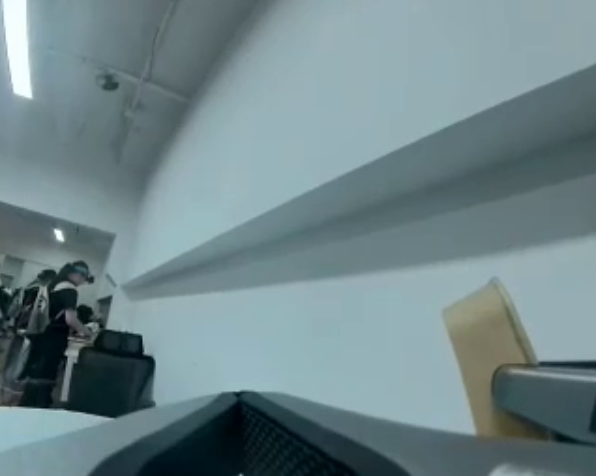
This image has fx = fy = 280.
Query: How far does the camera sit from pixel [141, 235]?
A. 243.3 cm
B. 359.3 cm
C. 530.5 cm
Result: A. 243.3 cm
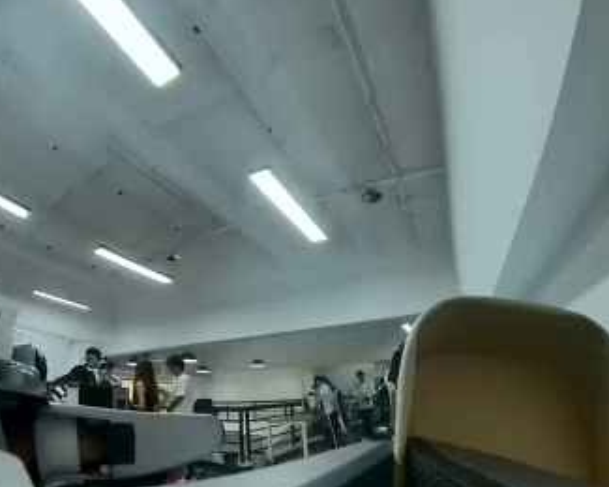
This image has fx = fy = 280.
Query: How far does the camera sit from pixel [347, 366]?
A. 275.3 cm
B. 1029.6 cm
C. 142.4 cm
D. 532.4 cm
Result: D. 532.4 cm
